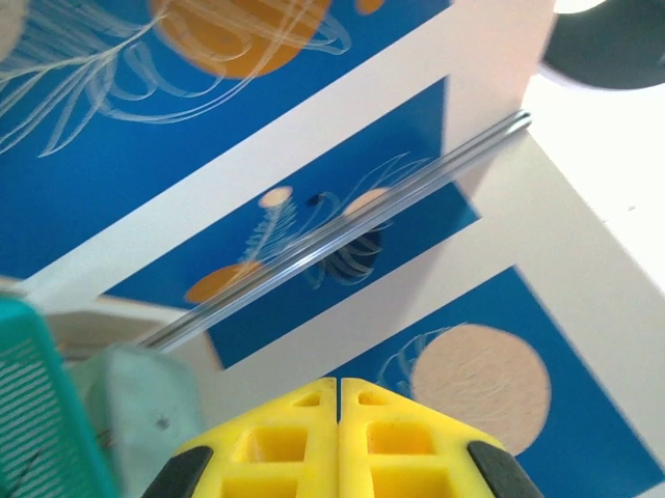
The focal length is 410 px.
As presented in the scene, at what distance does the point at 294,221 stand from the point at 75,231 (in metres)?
0.35

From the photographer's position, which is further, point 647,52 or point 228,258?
point 647,52

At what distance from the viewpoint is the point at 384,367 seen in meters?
0.79

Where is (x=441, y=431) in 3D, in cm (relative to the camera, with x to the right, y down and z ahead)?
(1.8, 3.1, 6.9)

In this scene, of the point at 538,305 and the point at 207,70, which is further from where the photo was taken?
the point at 538,305

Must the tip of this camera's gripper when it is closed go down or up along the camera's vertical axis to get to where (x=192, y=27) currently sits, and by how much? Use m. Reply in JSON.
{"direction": "up", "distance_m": 0.218}

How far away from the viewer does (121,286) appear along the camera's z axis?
2.080ft

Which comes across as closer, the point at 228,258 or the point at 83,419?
the point at 83,419

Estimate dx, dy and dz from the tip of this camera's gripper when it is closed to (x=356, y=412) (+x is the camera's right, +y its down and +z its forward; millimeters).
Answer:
(3, -5, -19)

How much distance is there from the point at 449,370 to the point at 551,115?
2.42 m

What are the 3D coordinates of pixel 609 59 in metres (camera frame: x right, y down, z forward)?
(1.409, -0.964, 2.063)

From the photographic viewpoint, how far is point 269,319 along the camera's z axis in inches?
33.81

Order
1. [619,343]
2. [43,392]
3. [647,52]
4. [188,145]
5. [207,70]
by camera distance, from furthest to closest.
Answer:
[647,52] > [619,343] > [43,392] > [188,145] > [207,70]

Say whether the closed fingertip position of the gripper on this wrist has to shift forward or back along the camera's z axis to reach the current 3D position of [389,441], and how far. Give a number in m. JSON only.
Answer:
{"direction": "back", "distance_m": 0.021}

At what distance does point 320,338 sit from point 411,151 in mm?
405

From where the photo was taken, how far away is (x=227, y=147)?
48.3 centimetres

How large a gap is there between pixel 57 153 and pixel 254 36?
0.21 metres

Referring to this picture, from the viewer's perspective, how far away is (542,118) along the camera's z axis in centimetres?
266.1

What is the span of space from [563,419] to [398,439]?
0.79 meters

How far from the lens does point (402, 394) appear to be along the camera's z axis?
0.77m

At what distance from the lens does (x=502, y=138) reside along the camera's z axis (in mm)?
815

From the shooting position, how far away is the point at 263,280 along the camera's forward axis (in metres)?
0.85

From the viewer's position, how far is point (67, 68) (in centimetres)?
31.2

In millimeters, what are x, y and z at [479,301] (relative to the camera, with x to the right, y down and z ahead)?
(281, 102, 784)

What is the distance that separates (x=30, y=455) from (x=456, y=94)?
0.76 metres

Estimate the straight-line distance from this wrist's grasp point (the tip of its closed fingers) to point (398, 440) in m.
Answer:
0.02

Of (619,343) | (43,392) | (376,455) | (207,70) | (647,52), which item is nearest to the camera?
(376,455)
